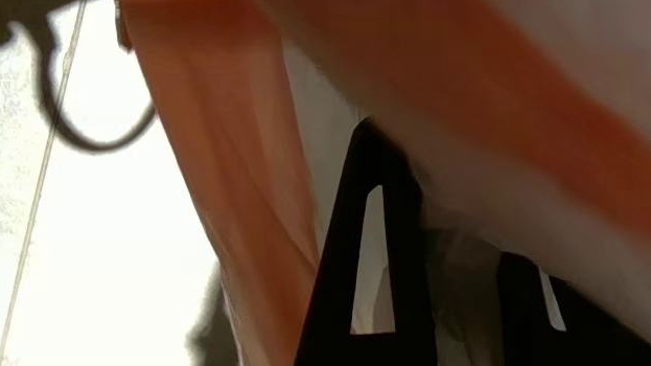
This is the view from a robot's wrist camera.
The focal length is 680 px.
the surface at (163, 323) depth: 431 millimetres.
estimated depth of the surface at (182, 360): 448 millimetres.
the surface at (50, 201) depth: 382 millimetres.
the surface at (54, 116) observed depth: 364 millimetres.
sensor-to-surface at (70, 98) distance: 363 millimetres.
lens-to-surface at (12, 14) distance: 340 millimetres.
